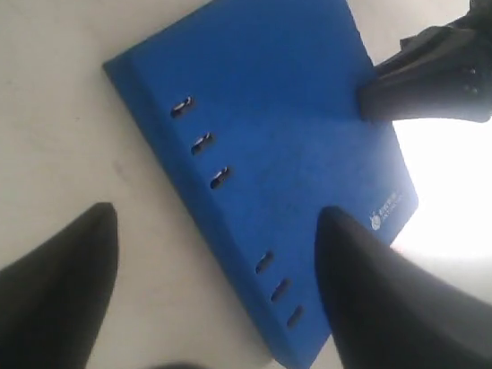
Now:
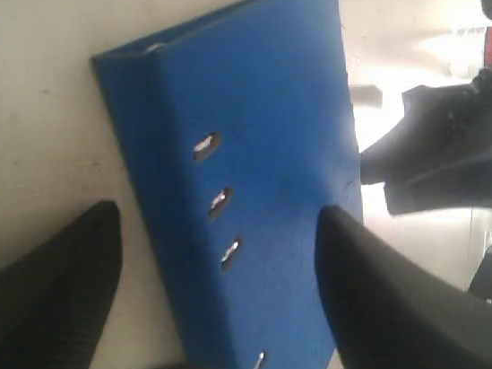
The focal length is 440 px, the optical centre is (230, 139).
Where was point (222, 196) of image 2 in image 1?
moved
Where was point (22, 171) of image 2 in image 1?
[1, 137]
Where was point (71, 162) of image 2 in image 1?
[37, 134]
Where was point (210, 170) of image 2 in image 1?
moved
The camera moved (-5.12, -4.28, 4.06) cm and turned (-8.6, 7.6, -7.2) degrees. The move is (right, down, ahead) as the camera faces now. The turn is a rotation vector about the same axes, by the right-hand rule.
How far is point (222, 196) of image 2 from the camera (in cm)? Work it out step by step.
Match in image 1: it moved, so can't triangulate
Depth by eye ≈ 12.9 cm
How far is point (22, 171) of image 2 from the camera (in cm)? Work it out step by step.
Match in image 1: (1, 137)
Lens distortion: small
With the camera's turn undone = (1, 137) rotated by (8.6, -7.6, 7.2) degrees = (-77, 32)
Parallax in y = 32 - 171 = -139 px
Pixels from centre = 32 - 139 = -107 px
Depth = (focal length * move down - pixels from centre * move ahead) / parallax = (440 * (-4.28) - (-107) * 4.06) / (-139) = (-1883.2 - (-434.42)) / (-139) = -1448.78 / (-139) = 10.4 cm
